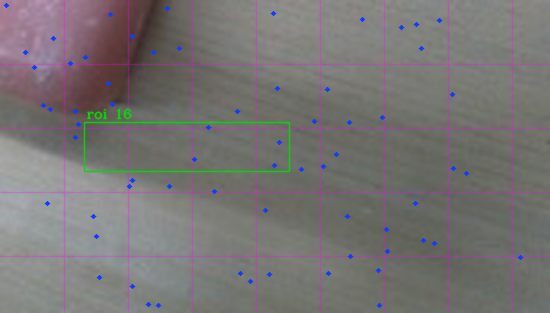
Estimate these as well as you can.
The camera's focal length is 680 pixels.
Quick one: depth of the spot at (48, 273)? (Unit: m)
0.140 m from the camera.

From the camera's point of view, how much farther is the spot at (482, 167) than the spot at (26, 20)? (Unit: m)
The spot at (482, 167) is 0.027 m farther back.

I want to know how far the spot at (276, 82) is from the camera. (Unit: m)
It's about 0.134 m away.

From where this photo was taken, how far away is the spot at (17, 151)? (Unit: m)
I'd say 0.139 m.

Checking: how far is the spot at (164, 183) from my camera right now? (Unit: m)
I'd say 0.137 m.

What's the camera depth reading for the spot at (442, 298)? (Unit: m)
0.136 m, roughly.

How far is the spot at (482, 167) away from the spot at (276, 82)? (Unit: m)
It comes to 0.041 m.

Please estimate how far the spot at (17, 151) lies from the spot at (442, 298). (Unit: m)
Around 0.089 m.

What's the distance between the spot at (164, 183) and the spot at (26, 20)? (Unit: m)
Close to 0.045 m.

